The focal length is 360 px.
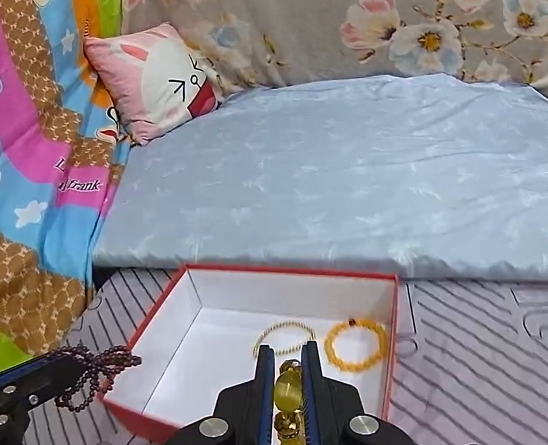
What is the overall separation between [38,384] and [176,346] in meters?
0.24

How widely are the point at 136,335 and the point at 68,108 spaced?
2.157 ft

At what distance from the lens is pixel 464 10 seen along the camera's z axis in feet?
2.62

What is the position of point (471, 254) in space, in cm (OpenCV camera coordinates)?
(22.8, 3.2, 37.5)

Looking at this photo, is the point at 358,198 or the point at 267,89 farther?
the point at 267,89

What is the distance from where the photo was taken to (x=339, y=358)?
32.6 cm

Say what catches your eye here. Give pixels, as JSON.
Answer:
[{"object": "yellow bead bracelet", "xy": [289, 421]}]

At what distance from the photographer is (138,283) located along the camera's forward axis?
481mm

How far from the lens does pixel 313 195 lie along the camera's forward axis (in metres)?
0.53

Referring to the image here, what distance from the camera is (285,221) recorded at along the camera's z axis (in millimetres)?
485

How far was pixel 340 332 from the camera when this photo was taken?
35.4 centimetres

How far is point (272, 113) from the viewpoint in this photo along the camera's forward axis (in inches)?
37.23

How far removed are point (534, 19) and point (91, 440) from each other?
1306mm

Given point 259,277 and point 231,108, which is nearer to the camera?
point 259,277

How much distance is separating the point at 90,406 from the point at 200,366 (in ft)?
0.43

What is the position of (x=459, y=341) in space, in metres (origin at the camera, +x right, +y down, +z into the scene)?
(0.184, 0.113, 0.311)

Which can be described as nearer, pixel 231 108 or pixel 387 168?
pixel 387 168

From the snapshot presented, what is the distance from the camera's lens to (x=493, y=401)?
9.69 inches
